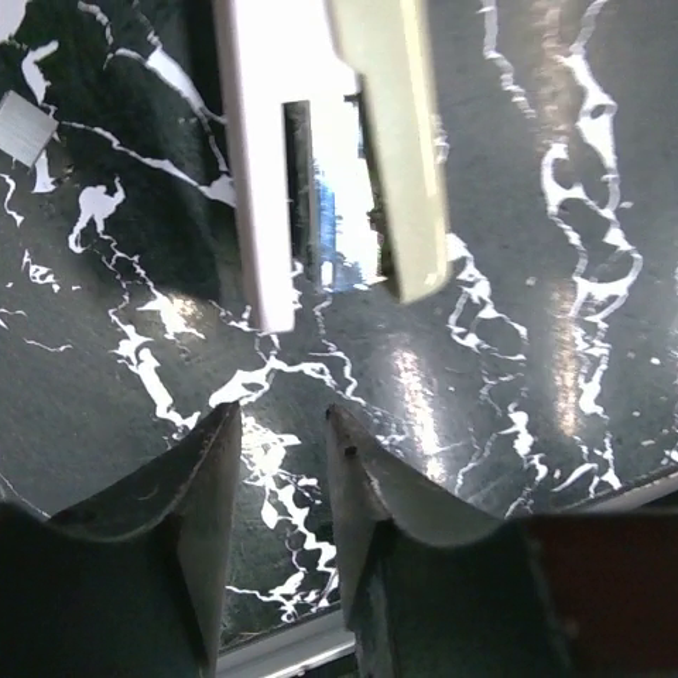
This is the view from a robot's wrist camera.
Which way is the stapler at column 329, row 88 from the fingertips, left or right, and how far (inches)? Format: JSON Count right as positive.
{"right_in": 0.4}
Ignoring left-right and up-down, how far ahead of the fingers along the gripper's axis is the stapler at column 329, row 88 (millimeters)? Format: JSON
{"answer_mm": 39}
